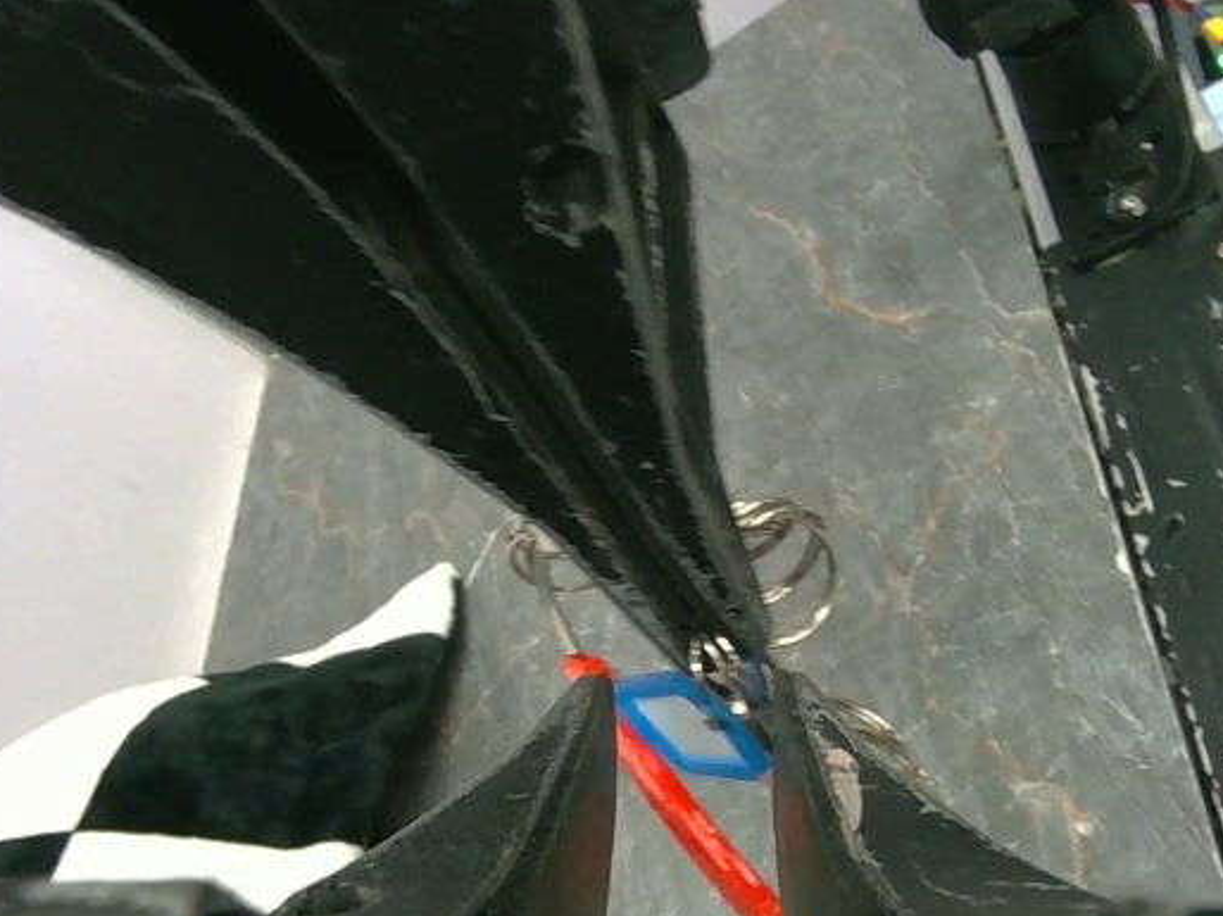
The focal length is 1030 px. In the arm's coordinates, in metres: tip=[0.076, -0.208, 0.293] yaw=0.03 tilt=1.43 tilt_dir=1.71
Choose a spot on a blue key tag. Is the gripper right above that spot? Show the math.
Blue key tag: at (669, 707)
Going straight down, the gripper lands at: (737, 719)
Error right in the image ≈ -0.011 m
Error up in the image ≈ 0.003 m
Image right, in the arm's axes = (cos(yaw), sin(yaw)) = (cos(0.03), sin(0.03)) = (1.000, 0.030)
Image up, in the arm's axes = (-sin(yaw), cos(yaw)) = (-0.030, 1.000)
Move = error right × image right + error up × image up = -0.011 × (1.000, 0.030) + 0.003 × (-0.030, 1.000) = (-0.011, 0.003) m
New position = tip + move = (0.076, -0.208) + (-0.011, 0.003) = (0.065, -0.205) m
Distance to move = √((-0.011)² + 0.003²) = 0.011 m
Lined up (within 0.02 m)? 0.011 < 0.02, so yes
